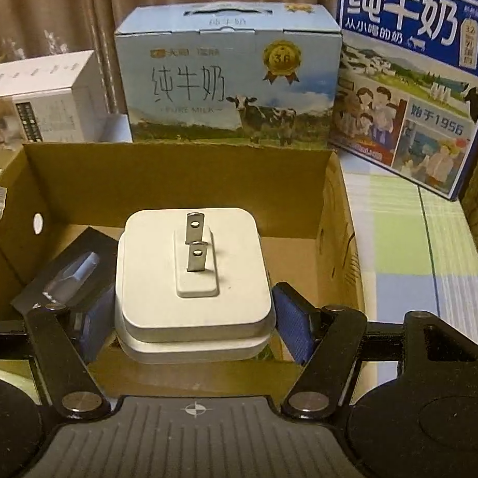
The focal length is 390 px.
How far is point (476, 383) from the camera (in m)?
0.053
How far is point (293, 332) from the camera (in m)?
0.108
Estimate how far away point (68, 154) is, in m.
0.392
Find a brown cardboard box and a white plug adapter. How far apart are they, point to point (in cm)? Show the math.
Brown cardboard box: at (79, 186), depth ≈ 42.2 cm
White plug adapter: at (191, 277), depth ≈ 12.4 cm
Difference across the image ≈ 13.4 cm
Depth difference = 42.2 - 12.4 = 29.8 cm
Straight-line distance = sqrt(difference across the image^2 + depth difference^2) = sqrt(13.4^2 + 29.8^2) = 32.7 cm
